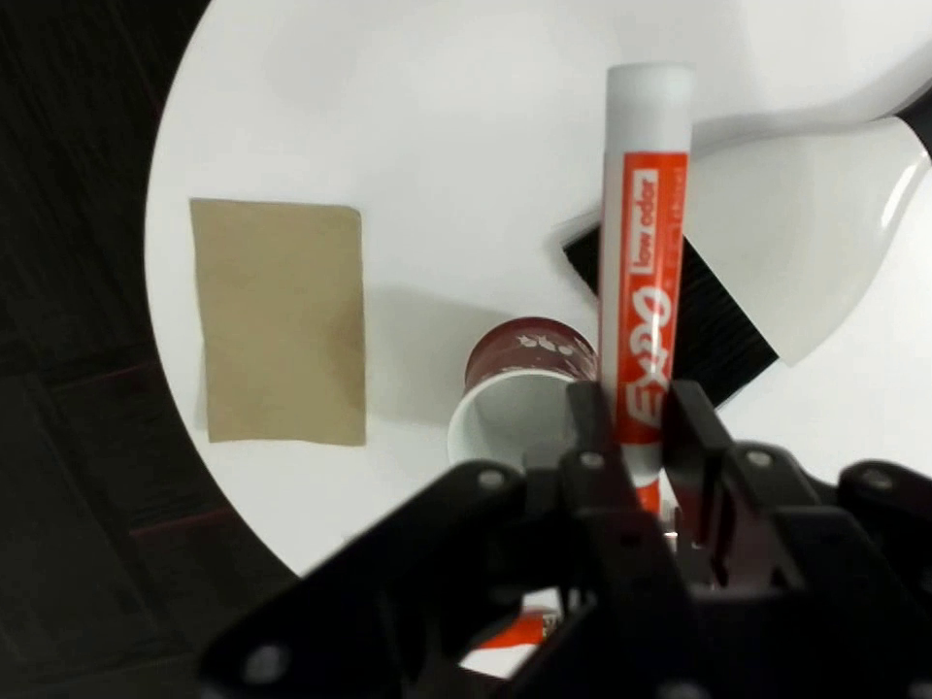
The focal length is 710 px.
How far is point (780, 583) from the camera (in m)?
0.100
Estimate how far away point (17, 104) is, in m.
1.112
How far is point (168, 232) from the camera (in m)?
0.451
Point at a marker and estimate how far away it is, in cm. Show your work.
Location: (649, 262)
Edges: (598, 286), (679, 290)
Apparent size = sqrt((679 - 598)^2 + (290 - 286)^2) = 81 px
True size: about 1.7 cm
Distance = focal length * true size / apparent size = 710 * 1.7 / 81 = 14.9 cm
